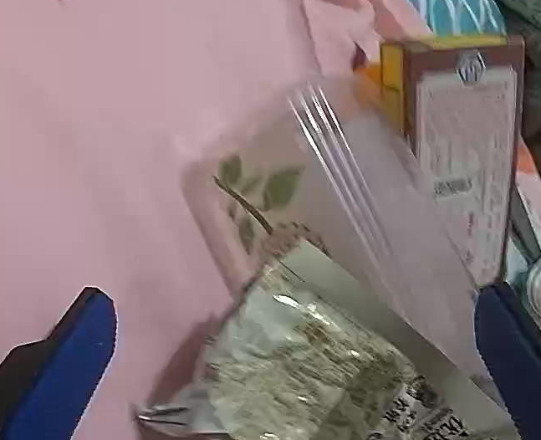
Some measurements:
**Question:** Check whether the surface at <513, 33> lies at a greater depth than the surface at <53, 121>.
**Answer:** Yep

**Question:** I'm trying to tell which is farther from the camera, the surface at <284, 82> or the surface at <305, 320>.
**Answer:** The surface at <284, 82>

**Question:** Does the surface at <33, 285> appear closer to the camera than the surface at <391, 131> in this picture?
**Answer:** Yep

**Question:** Please tell me the depth of the surface at <530, 12> as seen from the camera.
**Answer:** 72.4 cm

**Question:** Now find how far the surface at <284, 82> is from the surface at <391, 131>.
**Answer:** 9.4 cm

